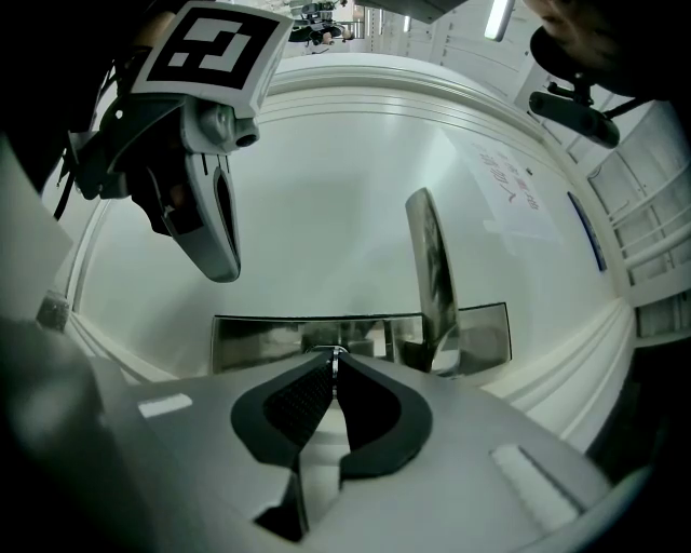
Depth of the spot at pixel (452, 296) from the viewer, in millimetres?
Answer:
85 mm
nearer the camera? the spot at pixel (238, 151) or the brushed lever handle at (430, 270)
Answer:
the brushed lever handle at (430, 270)
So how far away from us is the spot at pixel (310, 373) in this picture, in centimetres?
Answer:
8.1 cm
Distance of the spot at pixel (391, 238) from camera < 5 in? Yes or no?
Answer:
no
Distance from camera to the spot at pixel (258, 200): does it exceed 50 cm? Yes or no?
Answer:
no
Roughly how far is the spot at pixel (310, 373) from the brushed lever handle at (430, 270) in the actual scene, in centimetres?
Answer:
9.7 cm
